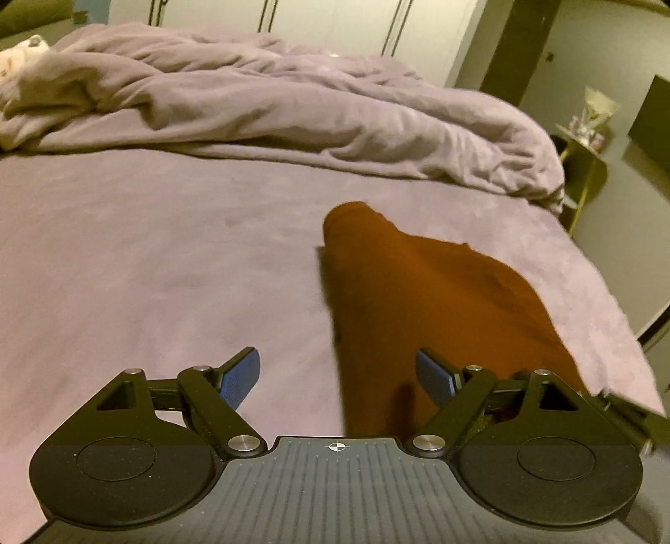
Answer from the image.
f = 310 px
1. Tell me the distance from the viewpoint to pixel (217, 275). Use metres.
Approx. 0.275 metres
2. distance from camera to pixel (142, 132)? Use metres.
Approx. 0.401 metres
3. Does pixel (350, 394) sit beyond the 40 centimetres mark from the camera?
No
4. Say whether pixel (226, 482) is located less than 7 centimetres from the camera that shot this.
Yes
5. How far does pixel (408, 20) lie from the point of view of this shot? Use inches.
Approx. 57.8 inches
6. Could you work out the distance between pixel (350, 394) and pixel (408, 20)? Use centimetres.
Approx. 218.9 centimetres
